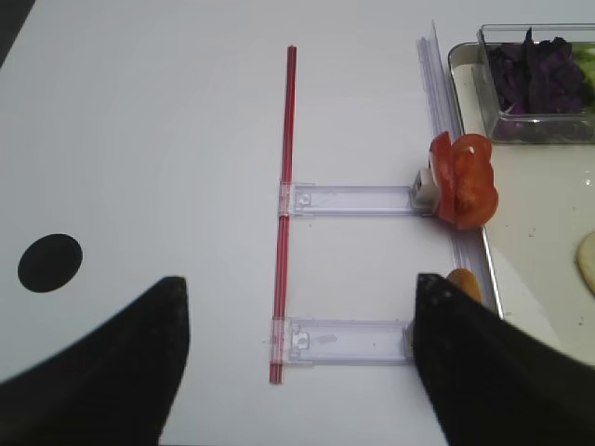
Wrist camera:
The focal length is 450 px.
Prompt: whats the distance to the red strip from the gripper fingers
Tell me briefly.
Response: The straight-line distance between the gripper tips and the red strip is 284 millimeters.

